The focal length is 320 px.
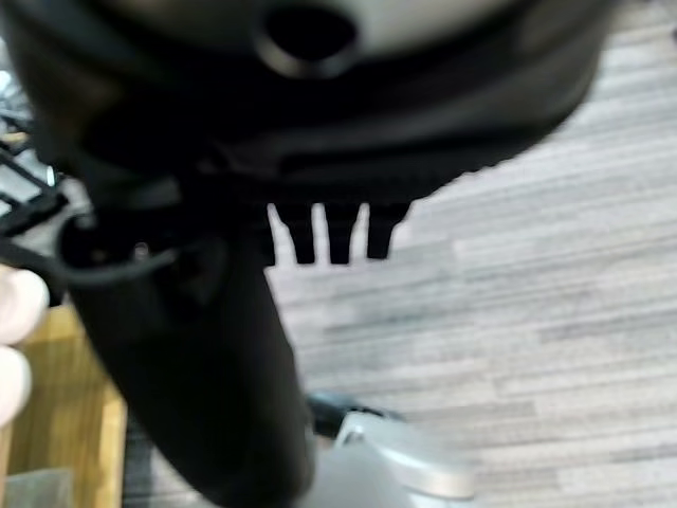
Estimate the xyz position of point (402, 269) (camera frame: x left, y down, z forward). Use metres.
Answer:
(-0.112, 0.009, 0.558)

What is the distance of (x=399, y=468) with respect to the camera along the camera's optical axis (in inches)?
10.83

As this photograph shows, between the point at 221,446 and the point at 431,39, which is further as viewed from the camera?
the point at 221,446

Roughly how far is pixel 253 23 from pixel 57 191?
0.998 metres

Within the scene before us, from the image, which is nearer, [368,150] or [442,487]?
[368,150]

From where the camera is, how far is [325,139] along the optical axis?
1.91 inches

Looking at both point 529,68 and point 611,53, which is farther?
point 611,53

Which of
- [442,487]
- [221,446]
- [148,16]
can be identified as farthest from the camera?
[442,487]

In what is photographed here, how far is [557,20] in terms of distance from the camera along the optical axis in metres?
0.041

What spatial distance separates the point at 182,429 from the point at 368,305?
1.639ft

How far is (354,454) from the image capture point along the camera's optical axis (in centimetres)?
23.8

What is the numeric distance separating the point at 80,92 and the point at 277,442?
0.070 metres

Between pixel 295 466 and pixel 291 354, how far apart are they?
0.095 ft

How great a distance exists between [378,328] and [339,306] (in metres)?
0.078

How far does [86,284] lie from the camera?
4.5cm

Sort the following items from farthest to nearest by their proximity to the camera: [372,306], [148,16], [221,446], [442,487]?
1. [372,306]
2. [442,487]
3. [221,446]
4. [148,16]

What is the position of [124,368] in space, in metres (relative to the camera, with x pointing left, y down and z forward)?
(0.036, 0.017, 0.053)

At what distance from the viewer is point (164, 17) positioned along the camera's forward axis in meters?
0.037

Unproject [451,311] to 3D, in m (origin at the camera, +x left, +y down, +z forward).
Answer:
(-0.184, 0.077, 0.520)

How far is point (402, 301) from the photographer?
21.32 inches

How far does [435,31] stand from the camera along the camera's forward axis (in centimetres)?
4.1

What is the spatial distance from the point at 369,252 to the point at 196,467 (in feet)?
0.294

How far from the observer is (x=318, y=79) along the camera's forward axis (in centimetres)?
4.4
